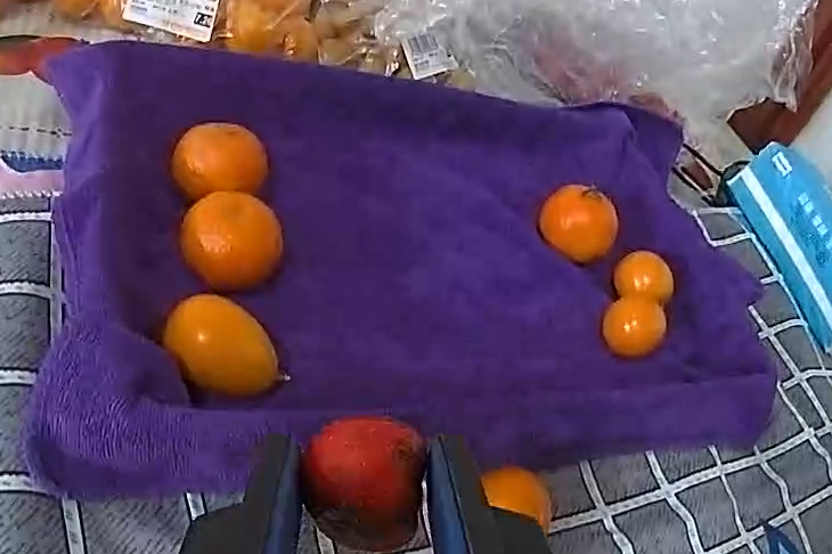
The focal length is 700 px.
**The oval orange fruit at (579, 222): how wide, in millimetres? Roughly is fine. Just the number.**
44

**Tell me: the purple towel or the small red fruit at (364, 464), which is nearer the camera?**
small red fruit

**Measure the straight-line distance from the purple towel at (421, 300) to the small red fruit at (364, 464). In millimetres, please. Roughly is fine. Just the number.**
209

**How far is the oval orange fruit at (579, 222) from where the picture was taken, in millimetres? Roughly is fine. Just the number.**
359

